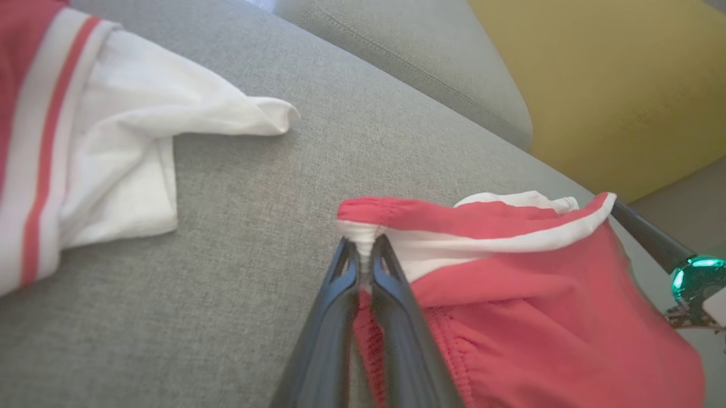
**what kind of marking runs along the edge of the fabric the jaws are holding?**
a white stripe

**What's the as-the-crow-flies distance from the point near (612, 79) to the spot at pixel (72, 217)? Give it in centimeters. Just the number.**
78.1

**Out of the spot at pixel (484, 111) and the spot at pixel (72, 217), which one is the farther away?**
spot at pixel (484, 111)

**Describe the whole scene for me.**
Dark gripper jaws are pinching the edge of a red and white garment on a grey fabric surface that looks like a sofa. Another red and white piece of clothing lies at the left, and a yellow cushion-like object is at the upper right. Part of another dark tool with a glowing green light shows at the right edge.

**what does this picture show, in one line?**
A gripper pinching a red and white garment on a grey upholstered surface, with more red and white clothing to the left.

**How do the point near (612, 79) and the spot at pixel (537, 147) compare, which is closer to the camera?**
point near (612, 79)

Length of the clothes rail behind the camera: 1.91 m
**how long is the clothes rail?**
The clothes rail is 1.91 m long.

